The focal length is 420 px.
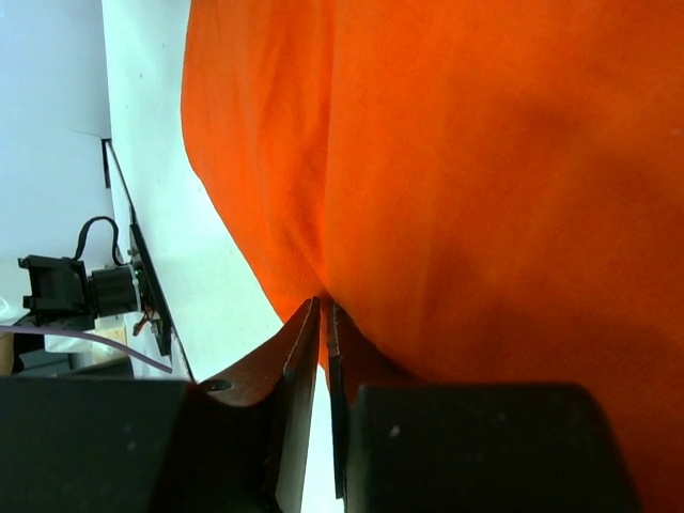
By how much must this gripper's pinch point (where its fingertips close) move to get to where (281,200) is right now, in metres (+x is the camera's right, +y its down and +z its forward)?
(-0.017, -0.040, 0.009)

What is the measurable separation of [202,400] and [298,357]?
0.061m

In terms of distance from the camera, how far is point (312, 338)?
0.343 feet

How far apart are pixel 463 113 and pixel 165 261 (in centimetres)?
40.9

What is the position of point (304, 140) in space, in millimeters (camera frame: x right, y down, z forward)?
(-14, -44, 150)

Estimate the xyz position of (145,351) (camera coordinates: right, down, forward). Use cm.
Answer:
(-33.1, 14.8, 70.0)

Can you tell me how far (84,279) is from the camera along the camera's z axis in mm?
515

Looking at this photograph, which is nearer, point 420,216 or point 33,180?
point 420,216

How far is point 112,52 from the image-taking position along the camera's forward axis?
0.545 meters

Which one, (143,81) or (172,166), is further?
(143,81)

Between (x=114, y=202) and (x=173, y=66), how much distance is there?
542mm

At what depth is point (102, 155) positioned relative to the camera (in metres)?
0.732

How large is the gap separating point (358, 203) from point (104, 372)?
1.049 m

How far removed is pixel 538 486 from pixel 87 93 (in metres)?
0.807

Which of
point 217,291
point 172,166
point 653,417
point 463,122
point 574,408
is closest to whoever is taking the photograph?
point 574,408

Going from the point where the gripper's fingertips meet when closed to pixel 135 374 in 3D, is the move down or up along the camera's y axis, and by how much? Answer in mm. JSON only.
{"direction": "down", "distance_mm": 250}

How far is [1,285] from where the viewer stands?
0.420m

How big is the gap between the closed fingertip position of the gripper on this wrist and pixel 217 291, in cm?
17.1

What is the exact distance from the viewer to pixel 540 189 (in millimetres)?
95

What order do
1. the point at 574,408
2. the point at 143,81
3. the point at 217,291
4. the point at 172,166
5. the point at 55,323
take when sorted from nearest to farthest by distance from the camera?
the point at 574,408 → the point at 217,291 → the point at 172,166 → the point at 143,81 → the point at 55,323

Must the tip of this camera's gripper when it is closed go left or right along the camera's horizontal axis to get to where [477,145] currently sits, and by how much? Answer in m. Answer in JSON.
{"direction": "right", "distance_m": 0.039}

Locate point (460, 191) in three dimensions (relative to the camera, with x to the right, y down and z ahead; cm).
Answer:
(3.1, -1.8, 10.9)

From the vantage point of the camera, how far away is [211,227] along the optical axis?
287mm

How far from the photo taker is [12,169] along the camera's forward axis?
0.671 meters

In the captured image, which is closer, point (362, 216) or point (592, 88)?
point (592, 88)

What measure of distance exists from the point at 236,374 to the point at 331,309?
5.3cm

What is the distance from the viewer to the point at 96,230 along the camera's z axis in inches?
31.88
